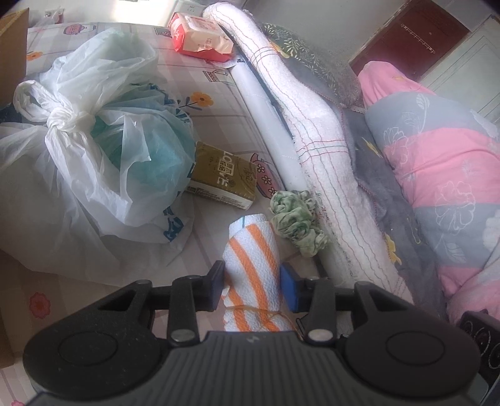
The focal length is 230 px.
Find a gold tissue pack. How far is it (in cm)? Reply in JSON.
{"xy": [223, 180], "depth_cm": 22.9}
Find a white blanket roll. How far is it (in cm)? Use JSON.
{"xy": [316, 150], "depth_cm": 32.1}
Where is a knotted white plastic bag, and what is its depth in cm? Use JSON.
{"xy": [103, 150], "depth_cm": 12.5}
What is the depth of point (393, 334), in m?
0.055
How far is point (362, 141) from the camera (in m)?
0.506
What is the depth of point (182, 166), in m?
0.166
